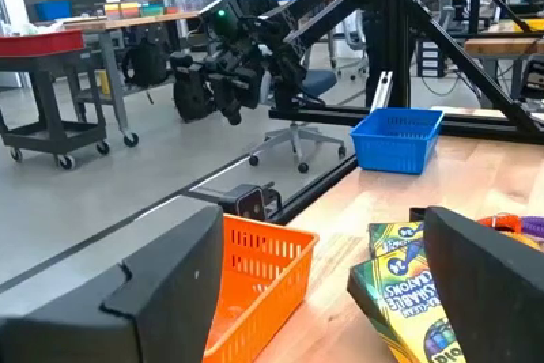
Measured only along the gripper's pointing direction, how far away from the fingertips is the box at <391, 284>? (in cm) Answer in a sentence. The approach-axis offset between the TCP and the box at <391, 284> is 17.1cm.
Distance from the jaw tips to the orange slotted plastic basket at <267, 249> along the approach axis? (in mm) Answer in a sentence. The orange slotted plastic basket at <267, 249> lies ahead of the gripper tips, along the gripper axis, by 245mm.
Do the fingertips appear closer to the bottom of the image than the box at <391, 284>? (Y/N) N.
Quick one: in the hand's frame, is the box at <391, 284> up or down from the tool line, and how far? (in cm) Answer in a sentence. The up/down move of the end effector in its own frame that lines it up with the box at <391, 284> is 14.9cm down.
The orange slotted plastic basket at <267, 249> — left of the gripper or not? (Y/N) Y
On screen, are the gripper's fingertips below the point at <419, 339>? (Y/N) N.
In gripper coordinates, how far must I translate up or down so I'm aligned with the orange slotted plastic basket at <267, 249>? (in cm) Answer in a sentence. In the gripper frame, the vertical correction needed to align with the orange slotted plastic basket at <267, 249> is 16.7cm down.
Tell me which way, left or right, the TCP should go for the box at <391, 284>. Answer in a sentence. The box at <391, 284> is positioned to the gripper's right.
